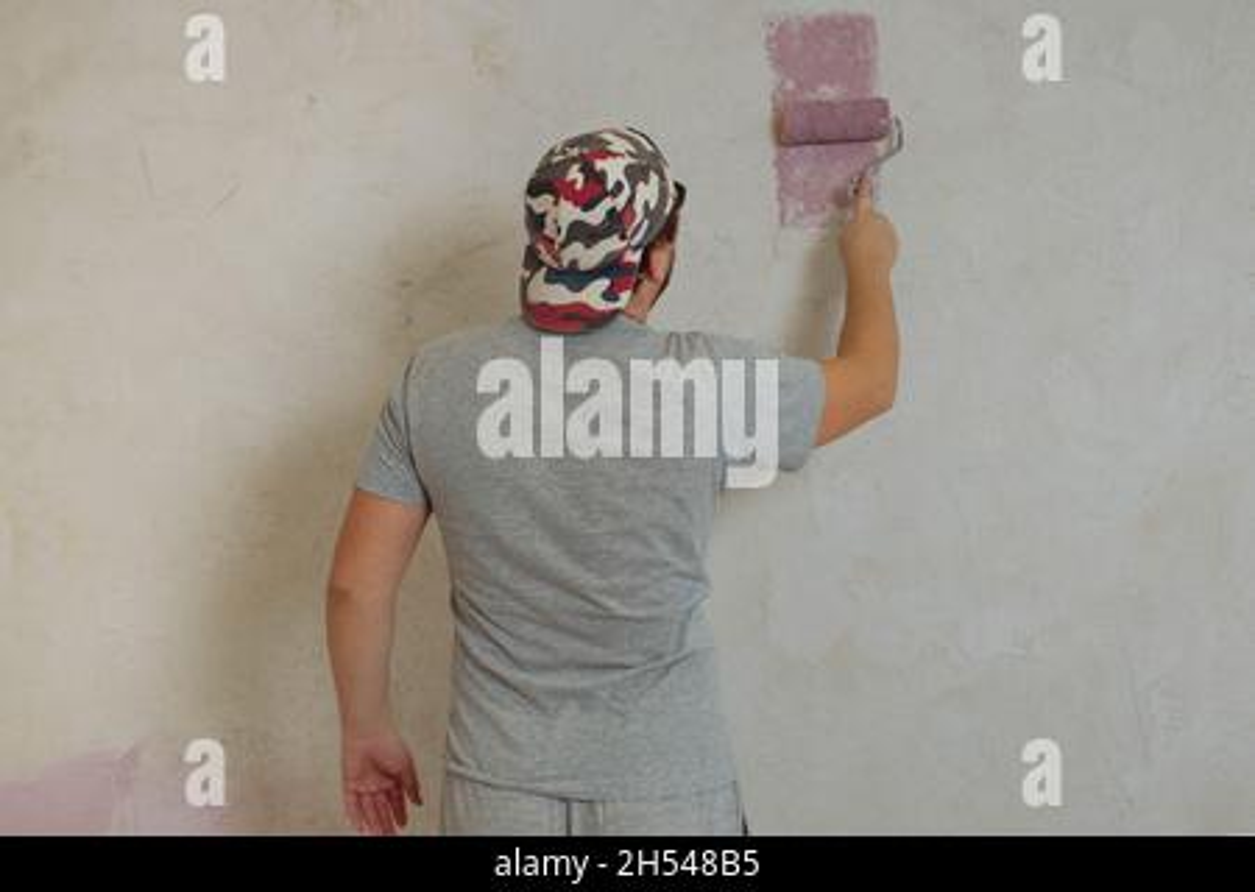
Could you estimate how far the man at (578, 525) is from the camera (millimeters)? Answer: roughly 2493 millimeters
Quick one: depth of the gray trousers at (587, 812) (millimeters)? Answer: roughly 2534 millimeters
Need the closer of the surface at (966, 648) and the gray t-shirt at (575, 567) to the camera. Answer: the gray t-shirt at (575, 567)
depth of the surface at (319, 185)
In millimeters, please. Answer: roughly 2984 millimeters
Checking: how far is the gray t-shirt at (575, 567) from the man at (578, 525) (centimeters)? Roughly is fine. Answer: roughly 5 centimeters
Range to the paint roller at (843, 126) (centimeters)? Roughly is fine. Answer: roughly 289 centimeters
